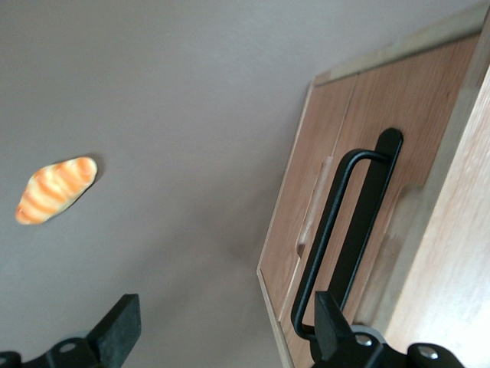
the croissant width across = 7 cm
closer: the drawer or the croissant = The drawer
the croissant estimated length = 14 cm
